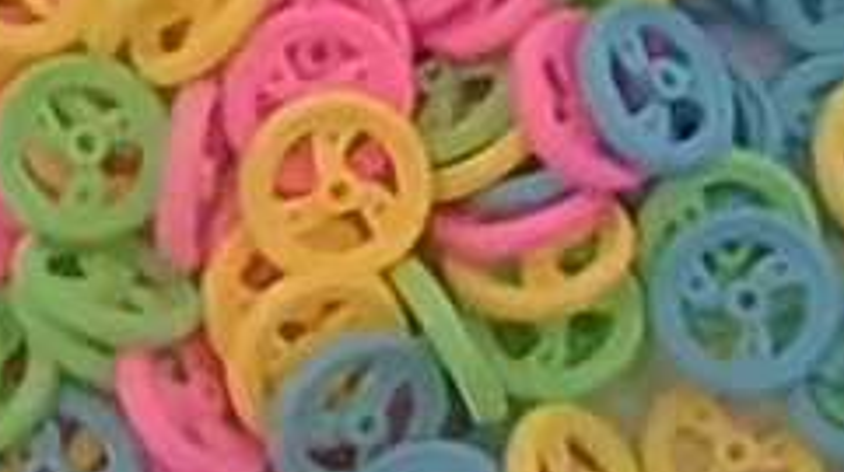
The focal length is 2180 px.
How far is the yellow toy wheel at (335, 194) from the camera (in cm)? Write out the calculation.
Edges: (237, 182), (433, 182)
Actual size ≈ 3.0 cm
Apparent size = 433 − 237 = 196 px
Depth = focal length × actual size ÷ apparent size = 2180 × 3.0 ÷ 196 = 33.4 cm
